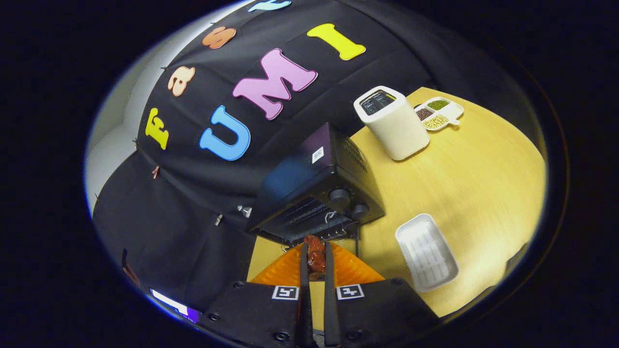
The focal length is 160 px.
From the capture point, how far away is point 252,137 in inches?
31.01

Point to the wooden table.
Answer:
[473,183]

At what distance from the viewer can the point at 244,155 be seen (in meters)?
0.859

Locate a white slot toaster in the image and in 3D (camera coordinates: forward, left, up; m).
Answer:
(392, 123), at (0.287, -0.167, 0.139)

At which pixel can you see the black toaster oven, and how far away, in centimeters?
(315, 188), 25.9 centimeters

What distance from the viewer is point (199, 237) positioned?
70.1cm

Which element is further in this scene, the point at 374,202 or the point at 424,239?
the point at 374,202

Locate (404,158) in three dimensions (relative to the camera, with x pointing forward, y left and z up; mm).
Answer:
(357, -232, 65)

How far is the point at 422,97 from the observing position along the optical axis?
419mm

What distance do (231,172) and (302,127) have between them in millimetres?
540

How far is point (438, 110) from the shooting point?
0.310 meters

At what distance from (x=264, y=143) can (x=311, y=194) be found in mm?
660

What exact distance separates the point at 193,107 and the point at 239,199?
2.534 ft

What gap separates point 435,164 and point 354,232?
0.257 metres

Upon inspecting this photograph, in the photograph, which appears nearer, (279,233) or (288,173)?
(288,173)

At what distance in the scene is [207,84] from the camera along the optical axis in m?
0.542

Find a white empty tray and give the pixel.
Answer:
(426,251)

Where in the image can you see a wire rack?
(328, 233)

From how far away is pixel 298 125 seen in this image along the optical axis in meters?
0.752

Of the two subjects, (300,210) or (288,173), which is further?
(300,210)

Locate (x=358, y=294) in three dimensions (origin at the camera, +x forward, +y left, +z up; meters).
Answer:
(0.055, -0.021, -0.063)

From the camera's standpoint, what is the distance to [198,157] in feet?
2.748
